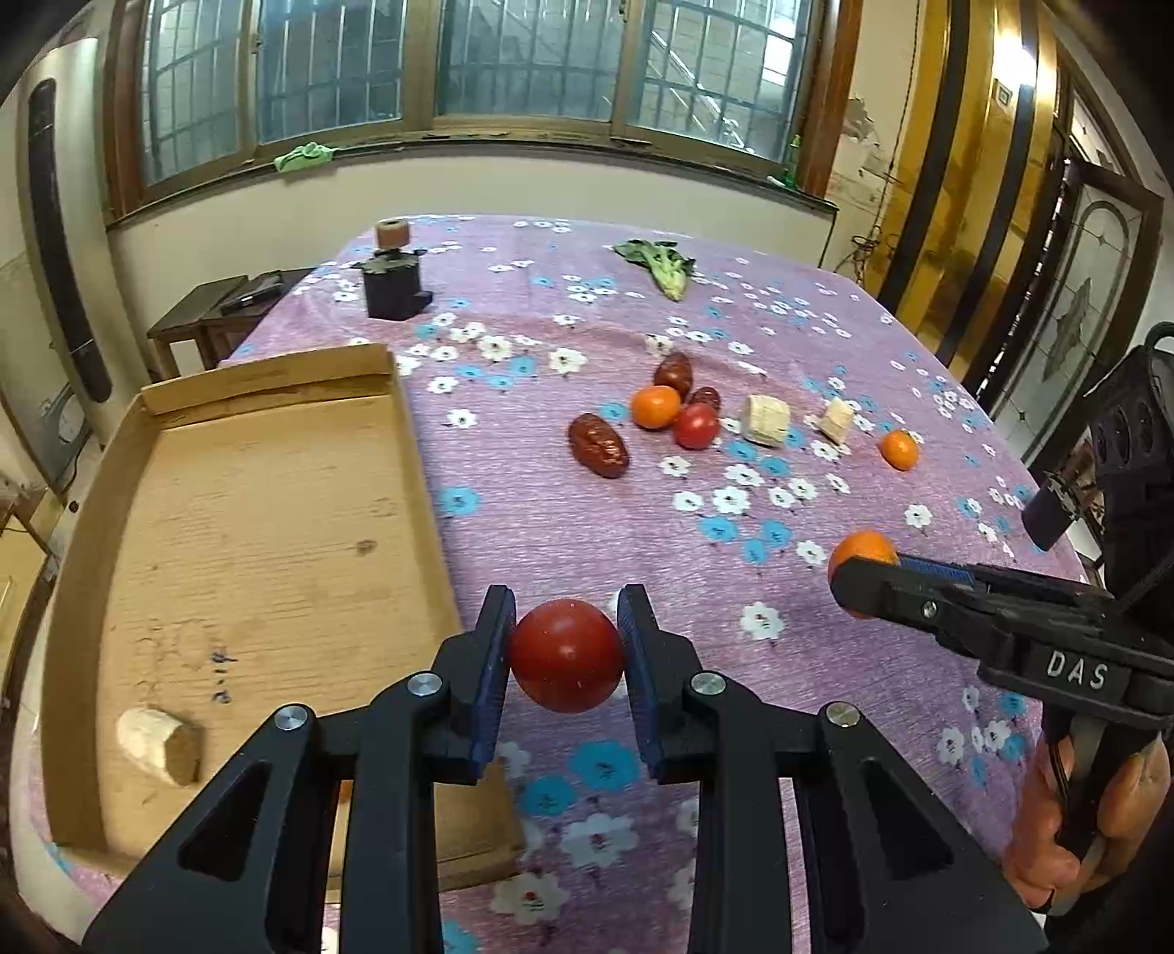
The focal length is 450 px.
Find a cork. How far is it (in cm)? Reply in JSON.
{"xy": [392, 235], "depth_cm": 34.7}
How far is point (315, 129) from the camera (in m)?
1.022
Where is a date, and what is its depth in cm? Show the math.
Pixel: (599, 456)
Opposite edges: (572, 421), (624, 473)
Size in pixels = sqrt((624 - 572)^2 + (473 - 421)^2) = 74 px
Physical size: about 4.4 cm
Depth = focal length * physical size / size in pixels = 450 * 4.4 / 74 = 26.8 cm
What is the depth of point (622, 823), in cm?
13.6
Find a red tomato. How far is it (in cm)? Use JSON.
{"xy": [567, 655], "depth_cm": 9.6}
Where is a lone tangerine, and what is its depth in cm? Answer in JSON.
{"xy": [899, 448], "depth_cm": 30.2}
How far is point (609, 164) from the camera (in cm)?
110.4
